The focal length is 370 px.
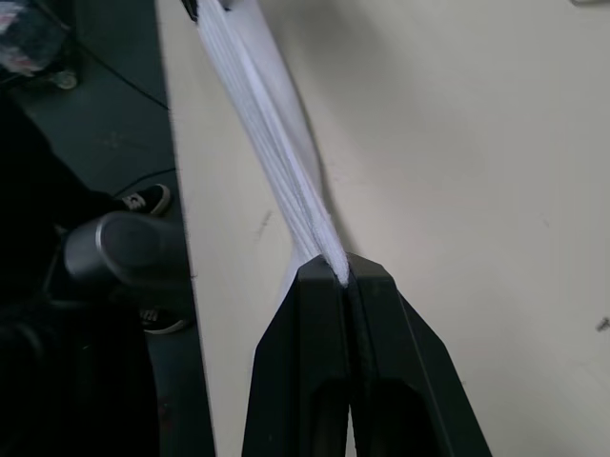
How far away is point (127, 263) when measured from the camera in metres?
0.348

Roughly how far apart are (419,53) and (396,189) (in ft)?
0.309

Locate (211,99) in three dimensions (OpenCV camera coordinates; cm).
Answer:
(-6.0, -8.1, 23.8)

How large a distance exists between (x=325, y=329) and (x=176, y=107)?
0.722ft

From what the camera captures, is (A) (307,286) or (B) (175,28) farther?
(B) (175,28)

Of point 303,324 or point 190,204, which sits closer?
point 303,324

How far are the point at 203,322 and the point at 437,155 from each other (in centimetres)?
14.2

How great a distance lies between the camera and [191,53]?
0.262m

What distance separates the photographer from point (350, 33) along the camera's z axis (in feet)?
0.782

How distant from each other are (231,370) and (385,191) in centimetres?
11.1

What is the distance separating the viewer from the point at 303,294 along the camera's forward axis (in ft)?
0.233

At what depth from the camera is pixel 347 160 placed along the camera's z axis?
199 millimetres

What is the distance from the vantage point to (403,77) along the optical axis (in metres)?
0.215

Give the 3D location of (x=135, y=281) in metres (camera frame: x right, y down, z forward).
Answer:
(-0.160, 0.052, 0.353)

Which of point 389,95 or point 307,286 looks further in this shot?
point 389,95

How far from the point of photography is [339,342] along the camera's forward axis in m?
0.062

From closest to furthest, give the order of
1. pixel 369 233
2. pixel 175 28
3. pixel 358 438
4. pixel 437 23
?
pixel 358 438 < pixel 369 233 < pixel 437 23 < pixel 175 28

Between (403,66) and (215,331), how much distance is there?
0.593 ft

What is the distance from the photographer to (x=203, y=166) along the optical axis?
0.217 meters

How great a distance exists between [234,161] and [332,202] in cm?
6.4

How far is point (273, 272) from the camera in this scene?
180 mm

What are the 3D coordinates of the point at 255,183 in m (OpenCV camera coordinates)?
(-0.027, -0.024, 0.204)

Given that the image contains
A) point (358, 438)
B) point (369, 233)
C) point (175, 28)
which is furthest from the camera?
point (175, 28)
